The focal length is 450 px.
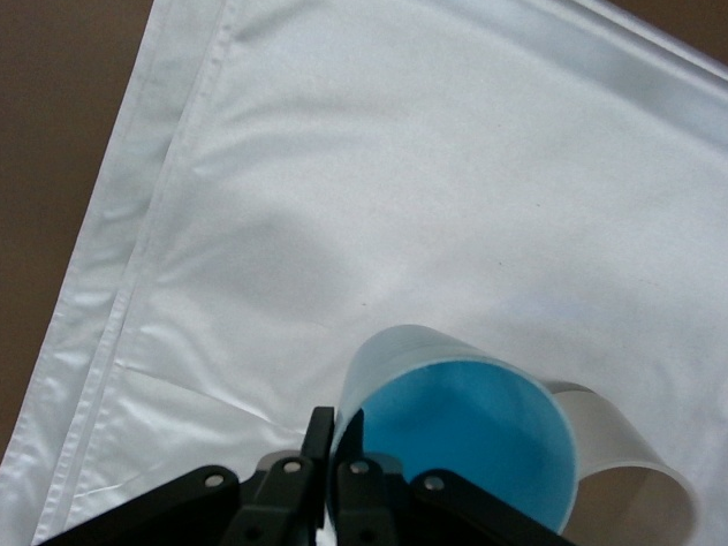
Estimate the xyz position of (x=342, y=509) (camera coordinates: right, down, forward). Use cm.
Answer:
(-0.5, 5.0, 9.4)

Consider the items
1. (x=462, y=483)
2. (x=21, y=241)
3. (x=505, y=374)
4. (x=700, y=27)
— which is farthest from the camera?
(x=21, y=241)

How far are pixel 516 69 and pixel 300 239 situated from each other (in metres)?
0.18

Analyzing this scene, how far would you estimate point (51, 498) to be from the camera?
0.37 m

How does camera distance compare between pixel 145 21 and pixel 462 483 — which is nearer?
pixel 462 483

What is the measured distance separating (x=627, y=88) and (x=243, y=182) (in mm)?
259

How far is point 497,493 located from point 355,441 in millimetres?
71

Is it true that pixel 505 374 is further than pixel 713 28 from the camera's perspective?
No

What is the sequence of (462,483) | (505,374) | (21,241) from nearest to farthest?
(462,483)
(505,374)
(21,241)

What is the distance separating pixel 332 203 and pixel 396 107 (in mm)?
76

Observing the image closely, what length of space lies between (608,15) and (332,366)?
0.973 feet

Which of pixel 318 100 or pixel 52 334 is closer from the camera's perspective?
pixel 318 100

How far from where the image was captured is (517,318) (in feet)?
1.06

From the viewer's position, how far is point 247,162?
304mm

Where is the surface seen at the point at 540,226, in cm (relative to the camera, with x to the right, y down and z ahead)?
(12.2, -3.2, 30.7)

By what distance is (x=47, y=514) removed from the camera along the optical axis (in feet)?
1.24

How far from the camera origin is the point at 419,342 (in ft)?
0.65

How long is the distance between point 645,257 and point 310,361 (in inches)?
9.90

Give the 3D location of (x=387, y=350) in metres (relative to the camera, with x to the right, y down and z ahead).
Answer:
(0.010, 0.034, 0.193)

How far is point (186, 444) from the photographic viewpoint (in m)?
0.36

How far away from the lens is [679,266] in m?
0.31

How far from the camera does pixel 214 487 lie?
0.11 metres

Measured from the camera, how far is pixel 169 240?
1.042 ft
